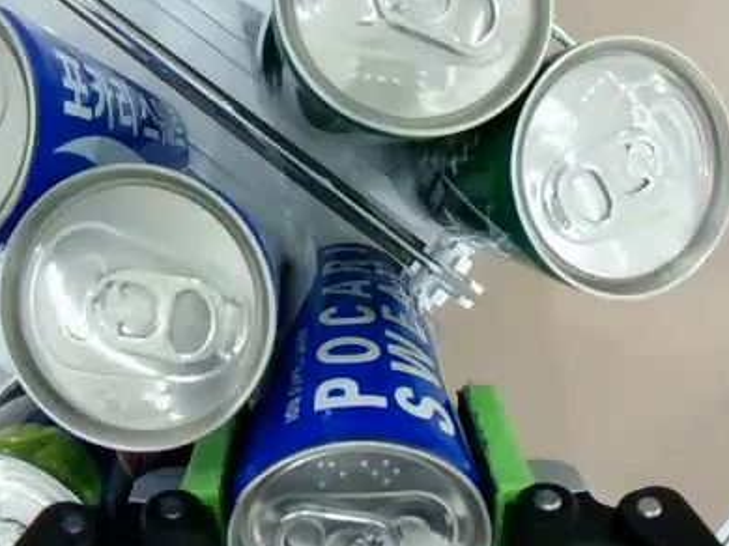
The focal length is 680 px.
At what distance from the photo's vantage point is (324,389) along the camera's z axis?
0.127 meters

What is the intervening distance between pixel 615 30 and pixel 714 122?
0.526 ft

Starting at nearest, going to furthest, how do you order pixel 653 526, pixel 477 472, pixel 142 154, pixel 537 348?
pixel 653 526, pixel 477 472, pixel 142 154, pixel 537 348

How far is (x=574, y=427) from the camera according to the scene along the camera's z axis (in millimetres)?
293

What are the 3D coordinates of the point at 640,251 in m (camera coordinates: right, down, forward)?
(0.056, -0.004, 0.129)

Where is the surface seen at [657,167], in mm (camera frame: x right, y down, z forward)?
(59, -20, 125)

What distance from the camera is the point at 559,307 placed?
0.923ft

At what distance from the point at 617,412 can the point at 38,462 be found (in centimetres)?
24.9

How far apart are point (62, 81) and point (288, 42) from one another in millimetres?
48

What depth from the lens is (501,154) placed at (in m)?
0.125

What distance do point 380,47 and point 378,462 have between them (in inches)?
2.84

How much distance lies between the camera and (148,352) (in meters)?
0.118

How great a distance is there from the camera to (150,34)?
0.769 ft

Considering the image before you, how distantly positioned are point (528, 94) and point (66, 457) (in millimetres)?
129

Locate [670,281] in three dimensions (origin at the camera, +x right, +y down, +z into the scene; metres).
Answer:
(0.064, 0.003, 0.131)

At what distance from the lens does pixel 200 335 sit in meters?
0.119

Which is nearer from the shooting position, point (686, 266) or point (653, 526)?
point (653, 526)

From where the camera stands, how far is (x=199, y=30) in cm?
23.6

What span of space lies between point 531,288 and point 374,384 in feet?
0.541

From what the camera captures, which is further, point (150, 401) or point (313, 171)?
point (313, 171)

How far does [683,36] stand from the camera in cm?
26.9

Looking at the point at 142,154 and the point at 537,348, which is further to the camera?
the point at 537,348

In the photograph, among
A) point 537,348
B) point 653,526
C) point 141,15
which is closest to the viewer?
point 653,526
